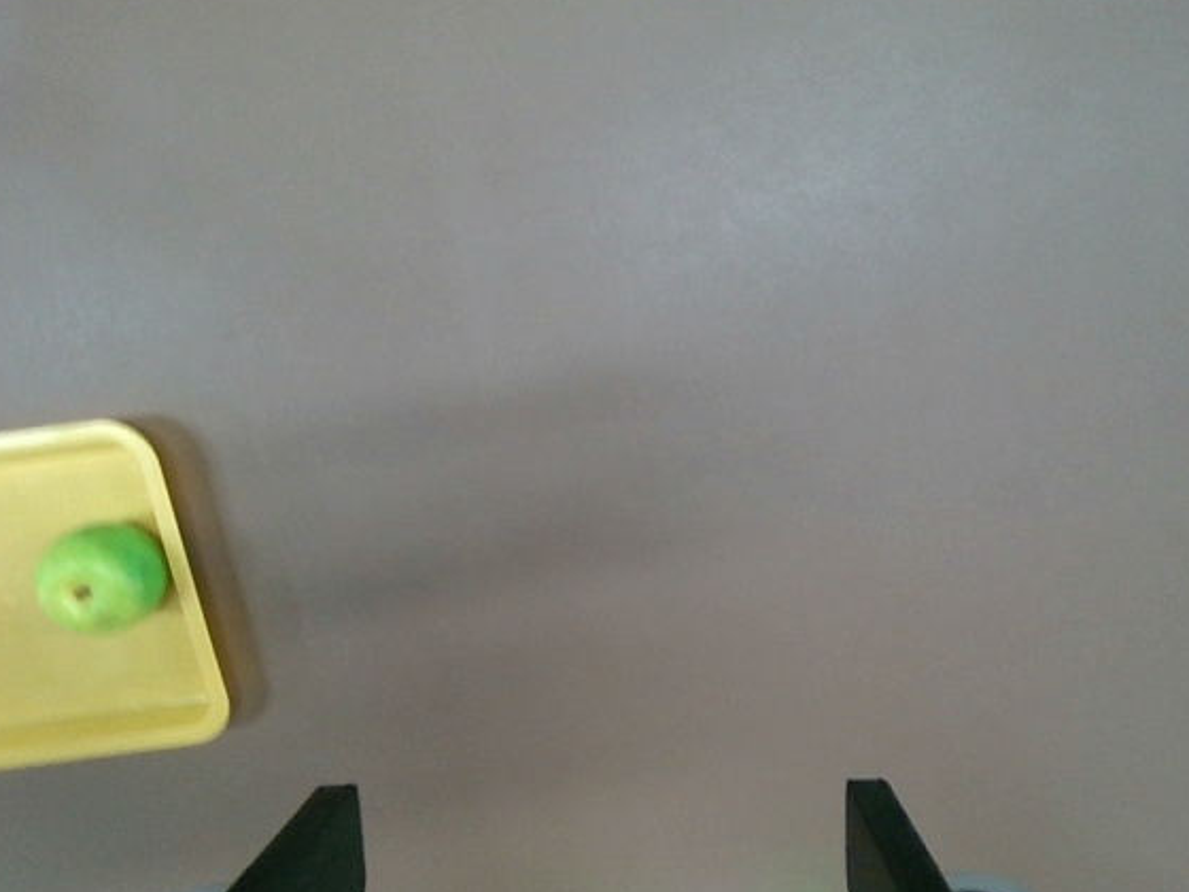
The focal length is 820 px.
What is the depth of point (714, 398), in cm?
61.3
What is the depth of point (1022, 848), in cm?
71.5
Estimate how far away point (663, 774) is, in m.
0.70
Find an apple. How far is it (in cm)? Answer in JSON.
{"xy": [105, 574], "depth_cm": 57.9}
